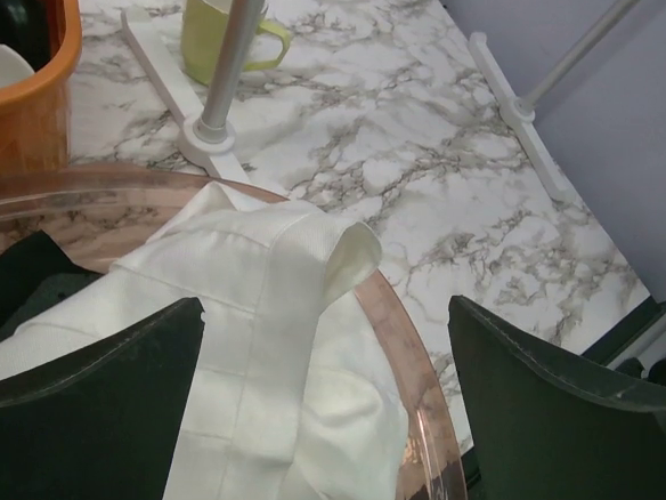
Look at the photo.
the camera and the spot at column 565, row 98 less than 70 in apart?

yes

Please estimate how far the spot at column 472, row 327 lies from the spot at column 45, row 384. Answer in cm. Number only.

9.5

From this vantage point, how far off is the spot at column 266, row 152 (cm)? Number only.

53.1

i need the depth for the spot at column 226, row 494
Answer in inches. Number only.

8.4

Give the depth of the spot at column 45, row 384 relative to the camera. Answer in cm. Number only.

7.9

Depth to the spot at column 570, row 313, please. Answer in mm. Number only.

620

